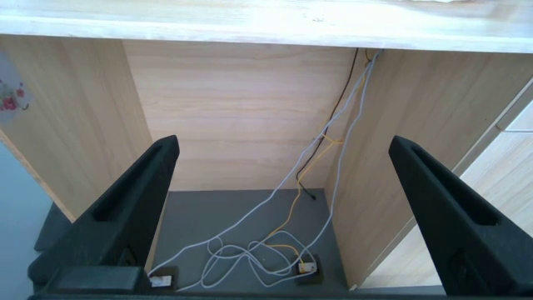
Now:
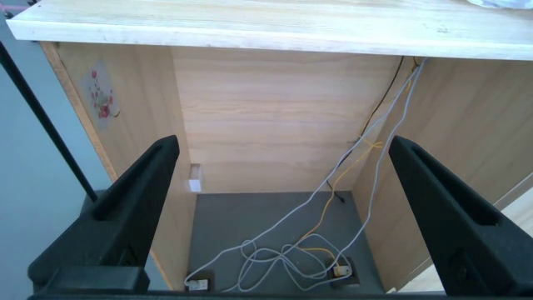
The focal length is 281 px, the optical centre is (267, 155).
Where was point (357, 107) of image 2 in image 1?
[317, 103]
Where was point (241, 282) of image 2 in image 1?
[204, 279]
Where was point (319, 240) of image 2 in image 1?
[286, 237]
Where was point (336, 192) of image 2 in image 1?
[306, 190]
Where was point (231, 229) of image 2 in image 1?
[199, 226]
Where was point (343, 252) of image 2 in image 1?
[308, 248]
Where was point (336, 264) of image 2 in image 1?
[300, 261]
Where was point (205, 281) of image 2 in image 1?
[168, 277]
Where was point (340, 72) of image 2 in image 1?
[295, 68]
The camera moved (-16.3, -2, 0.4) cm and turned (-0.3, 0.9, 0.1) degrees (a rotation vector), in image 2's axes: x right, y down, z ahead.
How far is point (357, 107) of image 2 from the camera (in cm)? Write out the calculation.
In image 1: (317, 103)
Lens distortion: small
Without the rotation = (317, 103) rotated by (0.3, -0.9, -0.1) degrees = (312, 102)
Disparity in x = 312 − 357 = -45 px
Pixels from centre = 312 − 267 = 45 px
Depth = (focal length × move right − pixels from centre × move ahead) ÷ disparity = (281 × (-16.3) − 45 × 0.4) ÷ (-45) = (-4580.3 − 18) ÷ (-45) = -4598.3 ÷ (-45) = 102.2 cm
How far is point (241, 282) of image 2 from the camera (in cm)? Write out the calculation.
In image 1: (204, 279)
Lens distortion: small
Without the rotation = (204, 279) rotated by (0.3, -0.9, -0.1) degrees = (200, 278)
Disparity in x = 200 − 241 = -41 px
Pixels from centre = 200 − 267 = -67 px
Depth = (focal length × move right − pixels from centre × move ahead) ÷ disparity = (281 × (-16.3) − (-67) × 0.4) ÷ (-41) = (-4580.3 − (-26.8)) ÷ (-41) = -4553.5 ÷ (-41) = 111.1 cm
